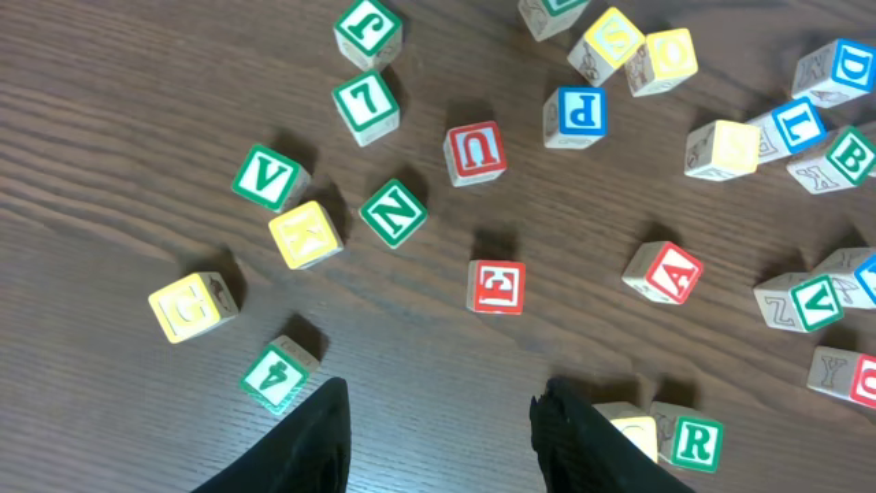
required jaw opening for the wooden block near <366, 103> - 3 cm
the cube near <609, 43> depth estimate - 27 cm
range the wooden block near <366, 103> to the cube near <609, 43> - 15 cm
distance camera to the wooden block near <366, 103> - 26 cm
